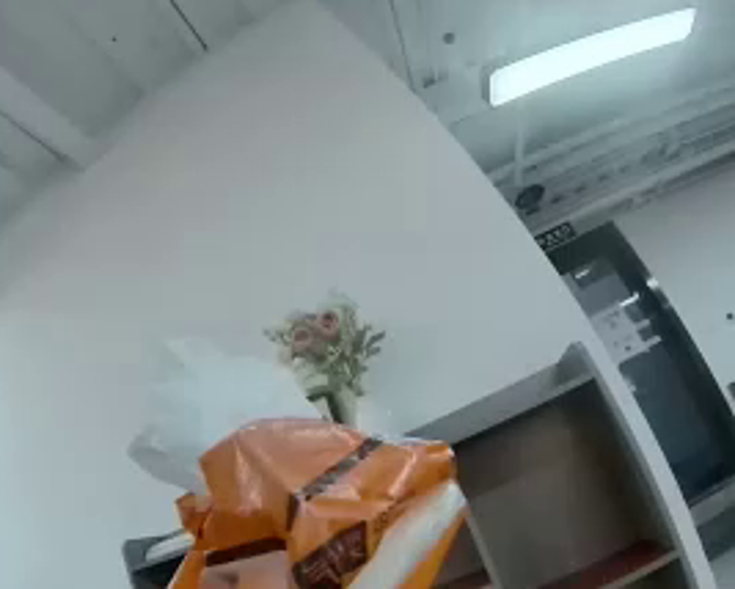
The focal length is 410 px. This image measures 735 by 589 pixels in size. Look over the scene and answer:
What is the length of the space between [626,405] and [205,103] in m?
1.41

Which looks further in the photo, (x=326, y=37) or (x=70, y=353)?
(x=326, y=37)

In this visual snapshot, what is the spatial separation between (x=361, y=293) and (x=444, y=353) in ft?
0.69

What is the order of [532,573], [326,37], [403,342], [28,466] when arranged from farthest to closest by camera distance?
1. [326,37]
2. [28,466]
3. [403,342]
4. [532,573]

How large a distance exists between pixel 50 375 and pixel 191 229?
60.6 centimetres

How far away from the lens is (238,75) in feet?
4.30

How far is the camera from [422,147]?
976mm

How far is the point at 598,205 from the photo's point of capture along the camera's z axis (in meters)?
3.31

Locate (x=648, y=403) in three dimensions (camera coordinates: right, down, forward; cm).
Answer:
(220.0, 73.3, 288.8)

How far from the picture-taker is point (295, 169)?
1046 mm

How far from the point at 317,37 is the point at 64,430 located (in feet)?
4.58

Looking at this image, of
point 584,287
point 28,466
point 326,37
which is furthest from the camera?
point 584,287

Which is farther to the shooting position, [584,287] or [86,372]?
[584,287]

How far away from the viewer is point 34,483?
0.86 metres

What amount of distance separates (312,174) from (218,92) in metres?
0.58

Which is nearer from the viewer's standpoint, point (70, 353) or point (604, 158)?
point (70, 353)

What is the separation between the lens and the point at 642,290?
10.834 feet

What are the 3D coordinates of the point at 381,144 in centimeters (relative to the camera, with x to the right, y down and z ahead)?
(3.5, -35.8, 101.0)

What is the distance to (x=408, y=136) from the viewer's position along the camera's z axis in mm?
1000

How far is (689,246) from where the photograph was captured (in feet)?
10.83

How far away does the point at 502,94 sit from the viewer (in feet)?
5.46

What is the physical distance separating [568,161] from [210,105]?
241.0 centimetres

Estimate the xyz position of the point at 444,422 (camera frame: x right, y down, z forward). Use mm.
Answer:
(137, 217, 696)
